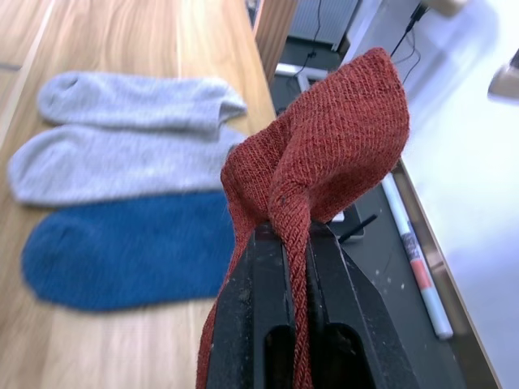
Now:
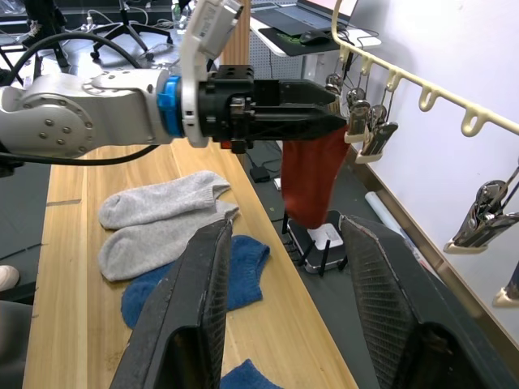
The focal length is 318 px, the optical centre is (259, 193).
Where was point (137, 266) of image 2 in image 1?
[72, 189]
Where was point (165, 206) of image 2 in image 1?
[143, 111]
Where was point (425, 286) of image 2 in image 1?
on the gripper
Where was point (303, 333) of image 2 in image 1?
hidden
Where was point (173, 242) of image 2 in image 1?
[140, 168]
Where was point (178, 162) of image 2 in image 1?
[180, 57]
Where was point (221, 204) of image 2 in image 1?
[228, 132]
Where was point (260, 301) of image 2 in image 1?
hidden
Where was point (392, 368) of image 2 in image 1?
on the gripper
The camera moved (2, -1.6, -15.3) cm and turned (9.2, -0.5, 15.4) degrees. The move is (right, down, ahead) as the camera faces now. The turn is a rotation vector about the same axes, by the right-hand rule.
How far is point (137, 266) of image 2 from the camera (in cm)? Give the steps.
In image 1: (72, 189)
Lens distortion: small
Without the rotation = (72, 189) rotated by (-9.2, 0.5, -15.4) degrees = (84, 290)
Parallax in x = 84 - 137 = -53 px
Pixels from centre = 84 - 259 = -175 px
Depth = (focal length * move right - pixels from centre * move ahead) / parallax = (318 * 2 - (-175) * (-15.3)) / (-53) = (636 - 2677.5) / (-53) = -2041.5 / (-53) = 38.5 cm
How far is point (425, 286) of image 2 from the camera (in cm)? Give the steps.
In image 1: it moves with the camera, so can't triangulate
Depth by eye ≈ 6.4 cm
